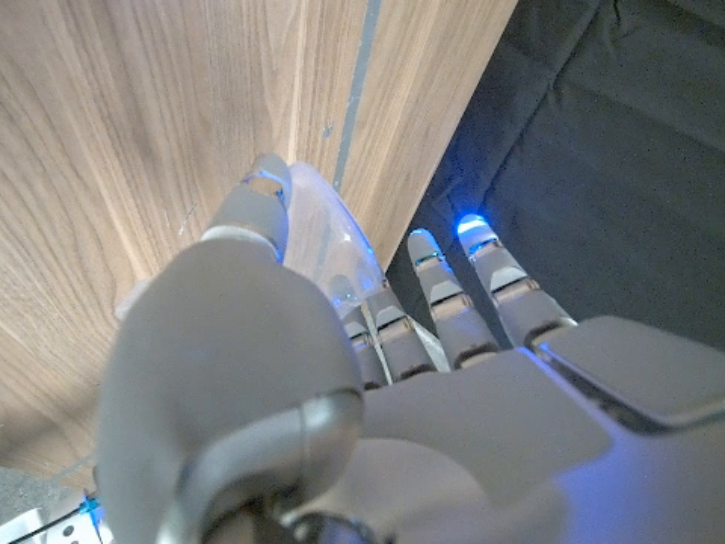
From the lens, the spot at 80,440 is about 17 inches away.
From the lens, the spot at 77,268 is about 10 inches away.
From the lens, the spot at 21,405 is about 12 inches away.
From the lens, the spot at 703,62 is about 18 inches away.
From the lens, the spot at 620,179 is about 22 inches away.
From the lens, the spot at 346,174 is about 18 inches away.
